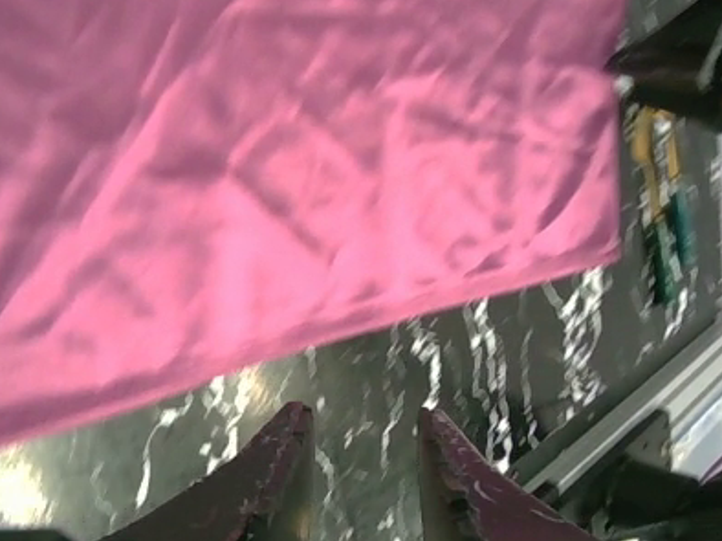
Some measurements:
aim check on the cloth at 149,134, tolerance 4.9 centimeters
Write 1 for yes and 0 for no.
0
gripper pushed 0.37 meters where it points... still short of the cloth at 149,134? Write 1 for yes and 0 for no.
0
